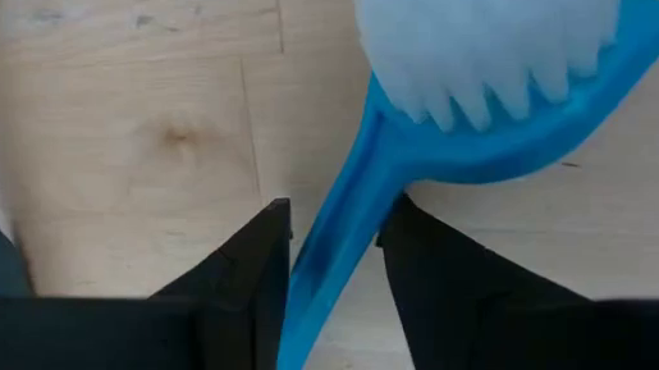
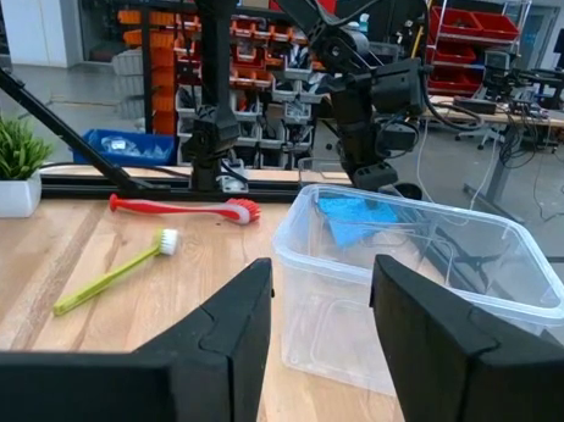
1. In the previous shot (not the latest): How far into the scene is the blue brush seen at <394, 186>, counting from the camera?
7.9 cm
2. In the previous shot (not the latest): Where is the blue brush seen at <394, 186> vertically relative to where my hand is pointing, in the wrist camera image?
2.0 cm up
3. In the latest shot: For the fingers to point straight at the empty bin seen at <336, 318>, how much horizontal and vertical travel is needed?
4.1 cm to the right and 17.6 cm down
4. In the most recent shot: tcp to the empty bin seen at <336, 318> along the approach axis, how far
21.4 cm
